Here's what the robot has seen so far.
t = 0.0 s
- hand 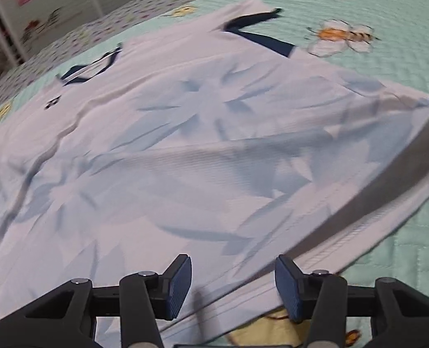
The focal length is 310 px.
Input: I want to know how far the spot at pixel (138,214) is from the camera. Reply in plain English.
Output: I'd estimate 23.3cm.
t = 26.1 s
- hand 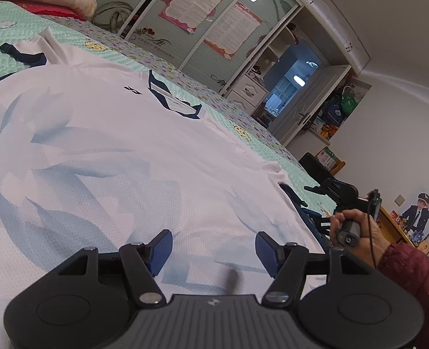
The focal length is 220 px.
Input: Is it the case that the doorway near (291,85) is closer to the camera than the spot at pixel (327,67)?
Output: No
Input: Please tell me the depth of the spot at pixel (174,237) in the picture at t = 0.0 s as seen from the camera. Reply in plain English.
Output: That's 20.4cm.
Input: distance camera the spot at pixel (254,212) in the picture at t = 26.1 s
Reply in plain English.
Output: It's roughly 27.1cm from the lens.
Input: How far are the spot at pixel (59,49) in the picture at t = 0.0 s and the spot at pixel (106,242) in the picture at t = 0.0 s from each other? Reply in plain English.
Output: Around 113.8cm, point to point.
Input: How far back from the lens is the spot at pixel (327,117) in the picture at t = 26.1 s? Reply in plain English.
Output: 264.8cm, roughly.
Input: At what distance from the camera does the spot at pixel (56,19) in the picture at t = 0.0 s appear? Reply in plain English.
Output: It's roughly 192.7cm from the lens.
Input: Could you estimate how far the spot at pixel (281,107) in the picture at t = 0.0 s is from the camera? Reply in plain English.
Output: The spot at pixel (281,107) in the picture at t = 0.0 s sits about 27.5cm away.
